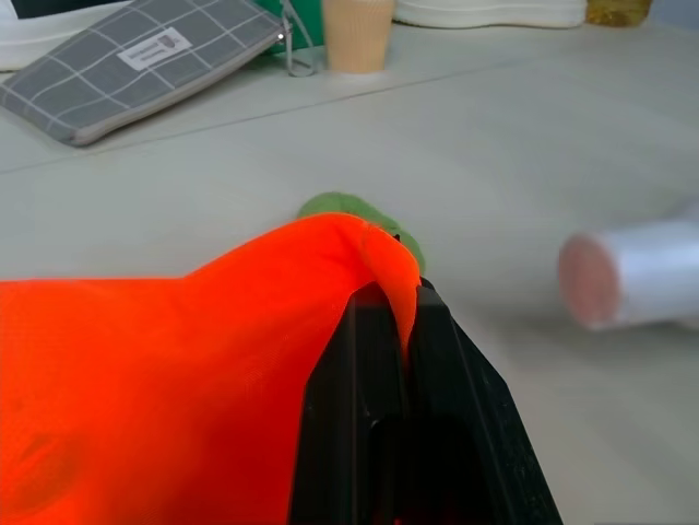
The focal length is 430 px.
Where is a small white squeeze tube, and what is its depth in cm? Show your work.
Position in the image: (639, 275)
Opposite edges: (628, 227), (631, 325)
Apparent span = sqrt((631 - 628)^2 + (325 - 227)^2) = 98 px
Real span ≈ 2.8 cm
Depth = focal length * real span / apparent span = 430 * 2.8 / 98 = 12.3 cm
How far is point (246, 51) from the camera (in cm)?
35.9
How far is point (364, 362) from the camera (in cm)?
6.5
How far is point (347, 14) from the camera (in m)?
0.360
